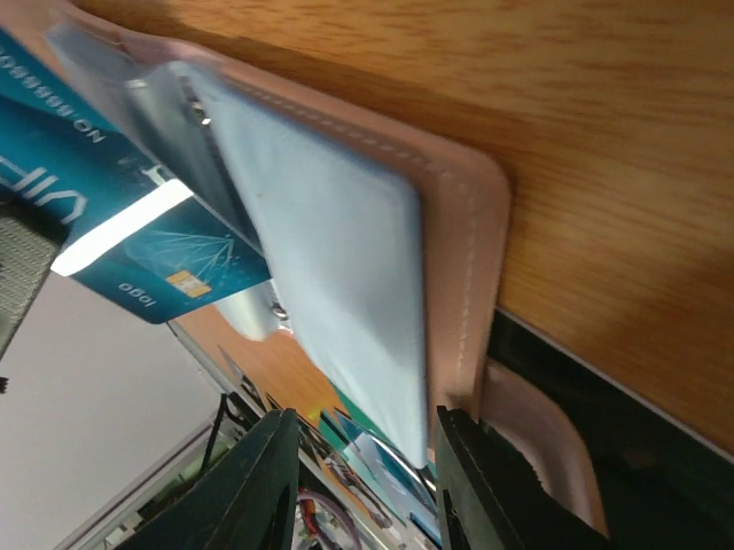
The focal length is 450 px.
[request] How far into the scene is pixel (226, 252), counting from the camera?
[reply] Roughly 4.7 inches.
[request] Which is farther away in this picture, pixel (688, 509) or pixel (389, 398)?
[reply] Pixel (389, 398).
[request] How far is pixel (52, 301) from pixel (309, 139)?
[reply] Roughly 25.3 inches.
